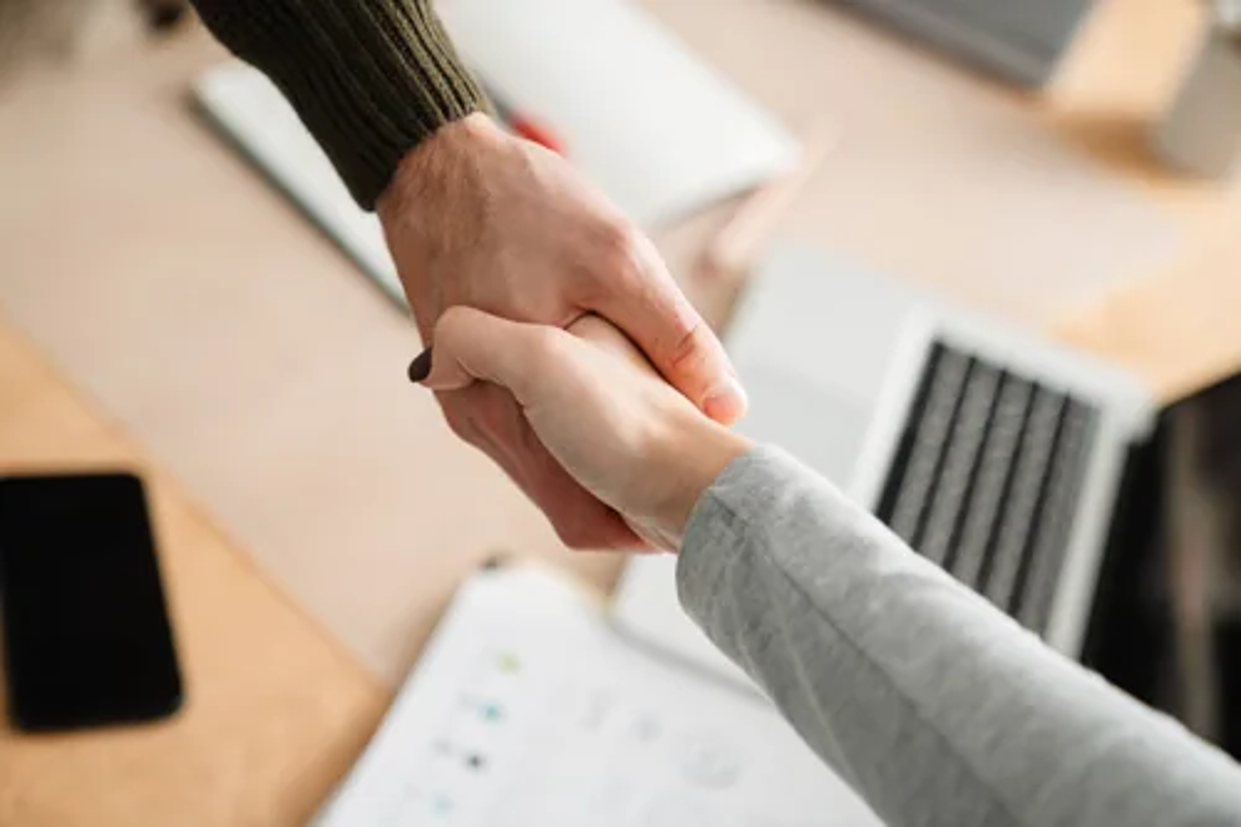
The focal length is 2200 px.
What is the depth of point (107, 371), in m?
1.110
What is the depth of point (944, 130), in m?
1.394
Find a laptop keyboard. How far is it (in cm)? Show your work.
Location: (991, 480)
Endpoints: (969, 353), (1028, 627)
Size in the image = √((1028 − 969)² + (627 − 353)²) = 280 px
True size ≈ 15.1 cm
Depth = focal length × true size ÷ size in the image = 2200 × 15.1 ÷ 280 = 118.6 cm
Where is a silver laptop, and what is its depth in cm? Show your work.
Location: (927, 438)
Endpoints: (748, 388), (1115, 488)
Size in the image = √((1115 − 748)² + (488 − 388)²) = 380 px
True size ≈ 20.9 cm
Depth = focal length × true size ÷ size in the image = 2200 × 20.9 ÷ 380 = 121.0 cm
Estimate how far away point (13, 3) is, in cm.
119.9
